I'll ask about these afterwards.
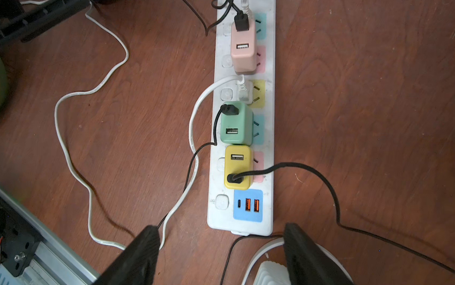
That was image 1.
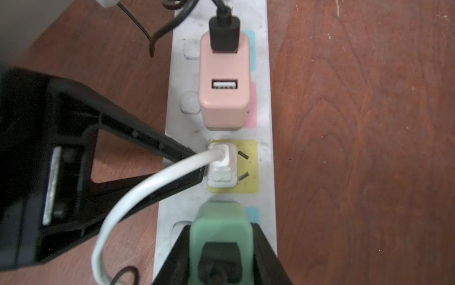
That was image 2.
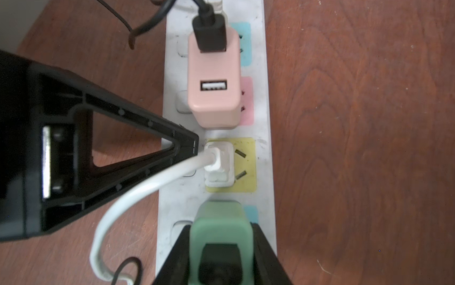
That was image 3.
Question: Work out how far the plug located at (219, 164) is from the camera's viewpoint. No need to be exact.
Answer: 10 centimetres

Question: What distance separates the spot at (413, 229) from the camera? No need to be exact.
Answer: 14 centimetres

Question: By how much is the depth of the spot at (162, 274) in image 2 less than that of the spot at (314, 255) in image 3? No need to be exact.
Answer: 7 centimetres

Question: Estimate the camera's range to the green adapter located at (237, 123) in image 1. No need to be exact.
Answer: 17 centimetres

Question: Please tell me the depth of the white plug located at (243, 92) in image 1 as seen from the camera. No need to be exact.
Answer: 20 centimetres

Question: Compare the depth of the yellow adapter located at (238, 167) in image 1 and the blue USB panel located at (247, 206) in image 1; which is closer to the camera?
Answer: the yellow adapter

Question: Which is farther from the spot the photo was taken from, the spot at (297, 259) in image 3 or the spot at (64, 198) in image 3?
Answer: the spot at (297, 259) in image 3

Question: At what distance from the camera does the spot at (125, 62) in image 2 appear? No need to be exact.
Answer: 17 centimetres

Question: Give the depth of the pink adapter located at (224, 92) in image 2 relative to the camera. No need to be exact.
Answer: 9 centimetres

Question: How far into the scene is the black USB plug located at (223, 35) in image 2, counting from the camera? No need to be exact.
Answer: 8 centimetres

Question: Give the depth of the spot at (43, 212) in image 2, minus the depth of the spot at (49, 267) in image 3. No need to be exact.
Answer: -8 centimetres

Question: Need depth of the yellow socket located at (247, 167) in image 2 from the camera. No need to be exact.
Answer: 12 centimetres

